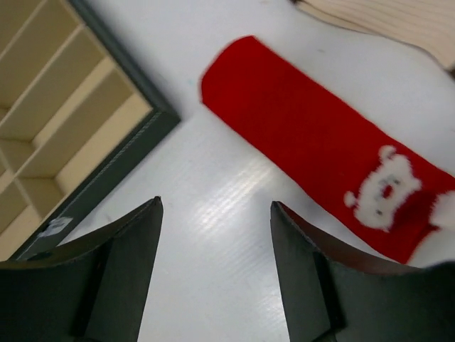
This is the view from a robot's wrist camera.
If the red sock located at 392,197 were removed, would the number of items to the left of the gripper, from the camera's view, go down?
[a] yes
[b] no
[b] no
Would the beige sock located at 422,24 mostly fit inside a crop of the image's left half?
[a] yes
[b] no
[b] no
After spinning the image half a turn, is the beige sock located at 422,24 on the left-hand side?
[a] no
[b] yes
[b] yes
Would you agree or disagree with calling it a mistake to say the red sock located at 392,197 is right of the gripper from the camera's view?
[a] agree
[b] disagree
[b] disagree
